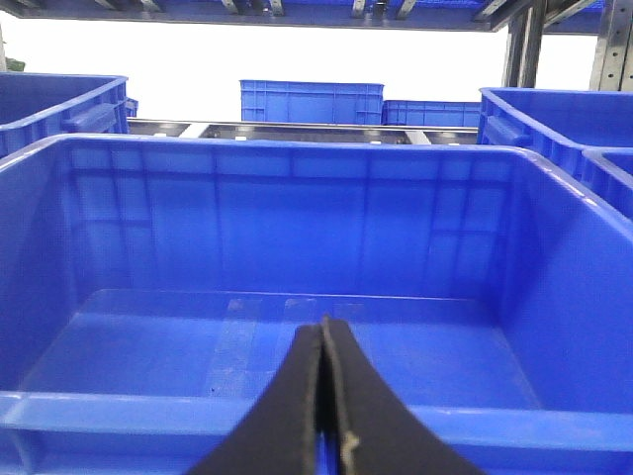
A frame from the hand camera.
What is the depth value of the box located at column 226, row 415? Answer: The camera sees the box located at column 226, row 415 at a depth of 15.3 cm.
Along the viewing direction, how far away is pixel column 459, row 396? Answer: In camera coordinates, pixel column 459, row 396 has a depth of 36.3 cm.
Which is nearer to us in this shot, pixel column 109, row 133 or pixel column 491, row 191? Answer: Between pixel column 109, row 133 and pixel column 491, row 191, the one more in the foreground is pixel column 491, row 191.
